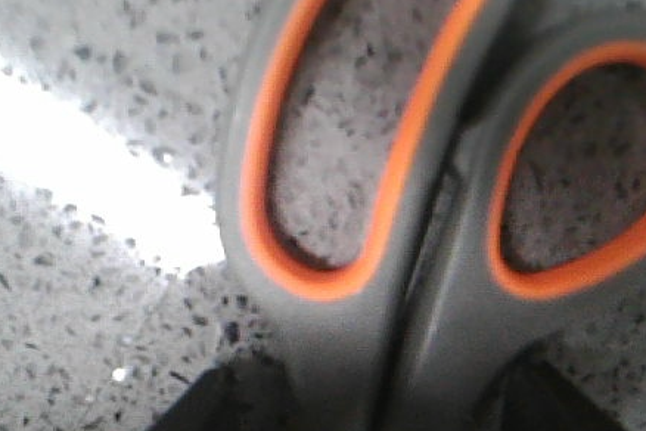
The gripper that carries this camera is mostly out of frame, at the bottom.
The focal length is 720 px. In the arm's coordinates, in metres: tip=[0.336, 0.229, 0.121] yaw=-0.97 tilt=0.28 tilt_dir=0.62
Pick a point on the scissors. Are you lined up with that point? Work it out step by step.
Scissors: at (384, 309)
Going straight down, the gripper lands at: (378, 413)
Offset right in the picture ≈ 0.001 m
Offset up in the picture ≈ 0.017 m
Picture right, in the arm's axes = (cos(yaw), sin(yaw)) = (cos(-0.97), sin(-0.97)) = (0.565, -0.825)
Picture up, in the arm's axes = (-sin(yaw), cos(yaw)) = (0.825, 0.565)
Move = offset right · picture right + offset up · picture up = 0.001 · (0.565, -0.825) + 0.017 · (0.825, 0.565) = (0.015, 0.009) m
Goal = tip + move = (0.336, 0.229) + (0.015, 0.009) = (0.351, 0.238) m
Length of the move = √(0.015² + 0.009²) = 0.017 m
Lined up (within 0.02 m)? 0.017 < 0.02, so yes
